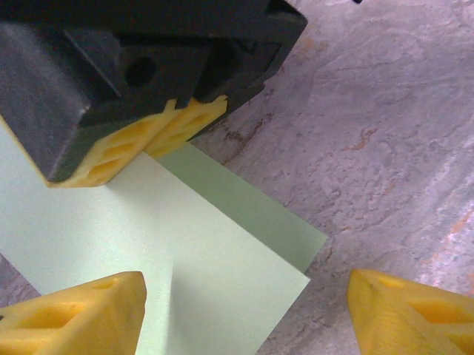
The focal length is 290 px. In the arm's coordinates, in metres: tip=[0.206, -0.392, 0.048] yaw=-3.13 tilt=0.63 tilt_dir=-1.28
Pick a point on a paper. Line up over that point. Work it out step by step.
Paper: at (185, 251)
Going straight down, the gripper lands at: (245, 286)
Gap right in the picture ≈ -0.021 m
Gap up in the picture ≈ 0.010 m
Picture right, in the arm's axes = (cos(yaw), sin(yaw)) = (cos(-3.13), sin(-3.13)) = (-1.000, -0.012)
Picture up, in the arm's axes = (-sin(yaw), cos(yaw)) = (0.012, -1.000)
Move = gap right × picture right + gap up × picture up = -0.021 × (-1.000, -0.012) + 0.010 × (0.012, -1.000) = (0.021, -0.010) m
Target = tip + move = (0.206, -0.392) + (0.021, -0.010) = (0.227, -0.402) m
Distance to move = √(0.021² + (-0.010)²) = 0.023 m
Lined up before the move (within 0.02 m)? 0.023 ≥ 0.02, so no
